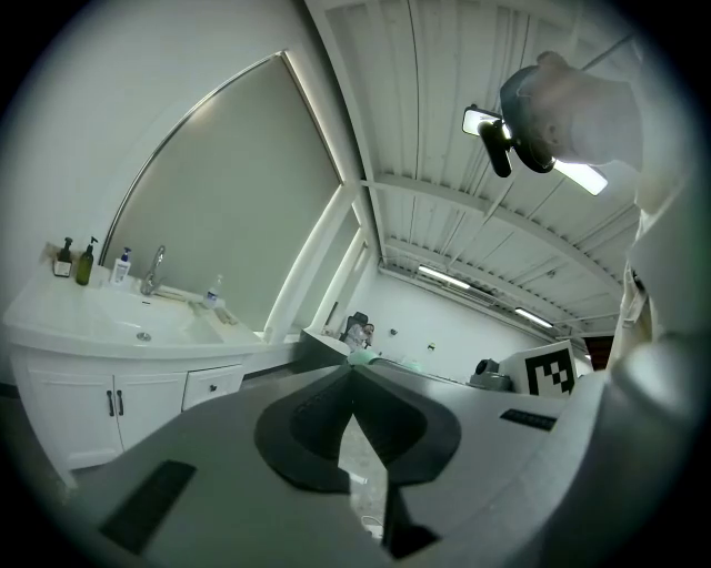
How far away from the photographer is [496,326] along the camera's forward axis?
3.463 m

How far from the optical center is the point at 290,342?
190.5cm

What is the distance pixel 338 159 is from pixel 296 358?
2.539 meters

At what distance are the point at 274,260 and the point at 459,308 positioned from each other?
416.5 cm

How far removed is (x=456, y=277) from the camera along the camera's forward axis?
3.119 metres

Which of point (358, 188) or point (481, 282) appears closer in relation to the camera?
point (358, 188)

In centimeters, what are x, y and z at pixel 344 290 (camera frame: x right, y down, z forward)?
(-15.0, 11.5, 298.5)

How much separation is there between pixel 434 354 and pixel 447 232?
2.849 metres

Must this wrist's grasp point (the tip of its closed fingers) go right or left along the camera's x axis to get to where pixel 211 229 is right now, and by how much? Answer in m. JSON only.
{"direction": "left", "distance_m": 0.913}

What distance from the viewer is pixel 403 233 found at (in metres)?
3.011

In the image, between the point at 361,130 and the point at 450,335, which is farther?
the point at 450,335

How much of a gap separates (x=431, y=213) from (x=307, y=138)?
185.3 cm

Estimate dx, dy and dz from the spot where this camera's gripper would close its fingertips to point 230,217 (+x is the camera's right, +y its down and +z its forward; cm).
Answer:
(-83.8, -50.0, 83.9)

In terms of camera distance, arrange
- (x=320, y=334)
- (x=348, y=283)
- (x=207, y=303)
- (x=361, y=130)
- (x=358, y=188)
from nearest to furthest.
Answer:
1. (x=207, y=303)
2. (x=361, y=130)
3. (x=358, y=188)
4. (x=320, y=334)
5. (x=348, y=283)

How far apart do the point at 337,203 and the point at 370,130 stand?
861 millimetres

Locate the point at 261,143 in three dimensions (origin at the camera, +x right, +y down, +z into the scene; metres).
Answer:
(-0.634, -0.974, 0.878)

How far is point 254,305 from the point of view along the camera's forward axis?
1.441 m

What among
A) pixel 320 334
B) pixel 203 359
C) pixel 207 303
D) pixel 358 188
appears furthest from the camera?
pixel 320 334

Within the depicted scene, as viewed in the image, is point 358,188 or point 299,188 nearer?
point 299,188

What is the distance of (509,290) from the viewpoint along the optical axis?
8.517 ft

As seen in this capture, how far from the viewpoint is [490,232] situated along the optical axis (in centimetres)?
186.7

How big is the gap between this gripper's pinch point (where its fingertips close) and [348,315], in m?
3.482

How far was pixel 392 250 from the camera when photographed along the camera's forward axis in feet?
11.915

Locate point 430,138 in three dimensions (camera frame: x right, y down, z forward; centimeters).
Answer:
(70.9, -134.4, 117.8)

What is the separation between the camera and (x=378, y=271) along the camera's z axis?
14.373 ft

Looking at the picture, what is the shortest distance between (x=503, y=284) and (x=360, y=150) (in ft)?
11.145

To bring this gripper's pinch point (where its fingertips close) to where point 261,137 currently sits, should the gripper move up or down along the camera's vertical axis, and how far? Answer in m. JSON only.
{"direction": "up", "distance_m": 1.063}
